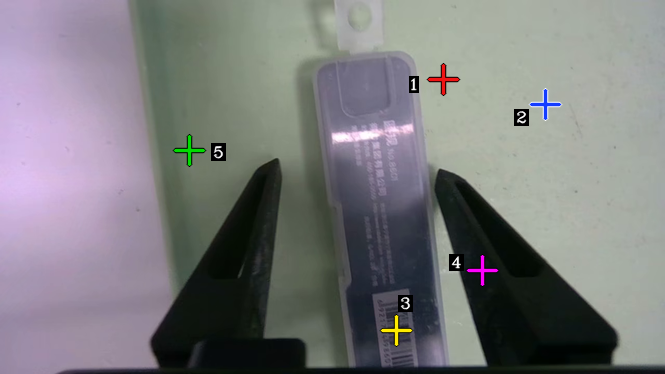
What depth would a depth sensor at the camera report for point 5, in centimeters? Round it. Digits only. 12
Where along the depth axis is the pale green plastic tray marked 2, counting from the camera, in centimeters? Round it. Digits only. 12
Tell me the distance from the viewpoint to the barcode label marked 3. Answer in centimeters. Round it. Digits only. 12
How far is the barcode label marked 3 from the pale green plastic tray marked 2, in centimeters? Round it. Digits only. 10
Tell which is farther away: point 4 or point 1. point 1
